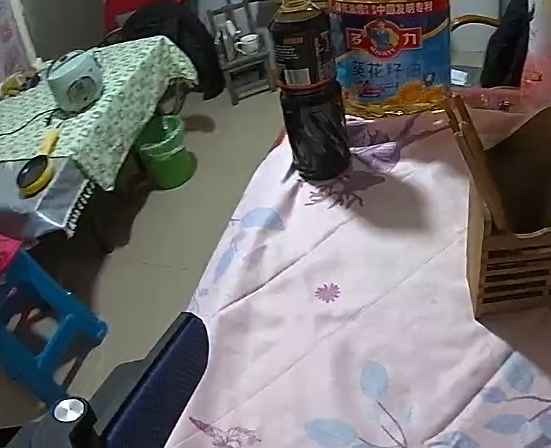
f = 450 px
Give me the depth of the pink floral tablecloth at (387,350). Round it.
Estimated at 0.41 m.

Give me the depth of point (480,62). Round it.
Estimated at 2.14 m.

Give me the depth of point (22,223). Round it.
Estimated at 1.35 m.

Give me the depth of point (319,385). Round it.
Estimated at 0.40 m.

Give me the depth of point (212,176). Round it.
Estimated at 2.00 m.

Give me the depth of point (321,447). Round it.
Estimated at 0.35 m.

